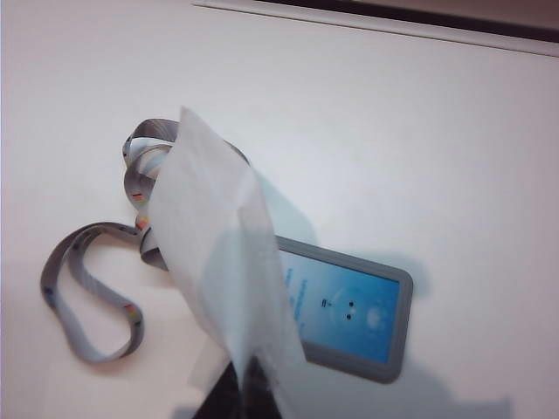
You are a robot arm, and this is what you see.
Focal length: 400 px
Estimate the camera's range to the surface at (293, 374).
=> About 23.8 cm.
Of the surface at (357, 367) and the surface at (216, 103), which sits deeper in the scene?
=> The surface at (216, 103).
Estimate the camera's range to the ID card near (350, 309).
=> About 24.9 cm.
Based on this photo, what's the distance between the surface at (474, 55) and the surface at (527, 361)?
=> About 23.8 cm.
